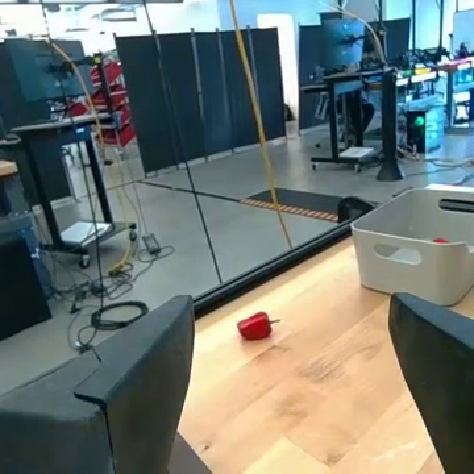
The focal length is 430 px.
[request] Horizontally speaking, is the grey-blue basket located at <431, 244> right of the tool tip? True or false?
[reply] True.
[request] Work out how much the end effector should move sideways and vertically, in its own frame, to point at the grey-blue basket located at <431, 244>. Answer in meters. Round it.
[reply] Go 0.19 m right and 0.11 m down.
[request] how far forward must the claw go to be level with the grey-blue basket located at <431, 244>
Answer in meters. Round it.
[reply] Something like 0.34 m.
